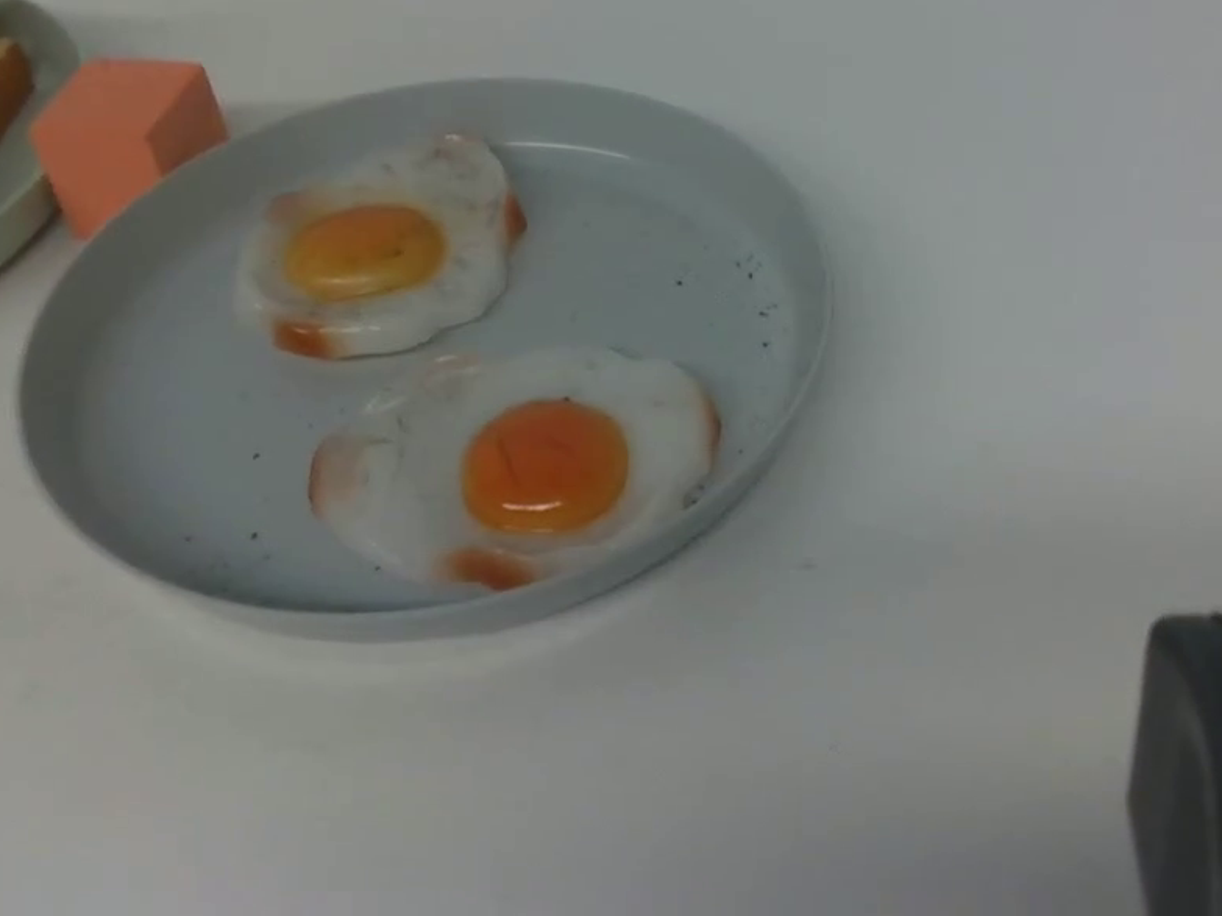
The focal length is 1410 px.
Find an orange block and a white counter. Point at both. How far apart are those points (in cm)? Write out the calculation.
Orange block: at (124, 141), depth ≈ 36.6 cm
White counter: at (1214, 183), depth ≈ 38.3 cm
Gap across the image ≈ 28.8 cm
Depth gap = 38.3 − 36.6 = 1.7 cm
Total distance = √(gap across the image² + depth gap²) = √(28.8² + 1.7²) = 28.9 cm
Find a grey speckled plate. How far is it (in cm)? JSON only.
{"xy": [124, 417], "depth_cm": 33.3}
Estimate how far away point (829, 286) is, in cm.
34.1
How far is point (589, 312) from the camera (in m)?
0.353
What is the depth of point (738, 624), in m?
0.287
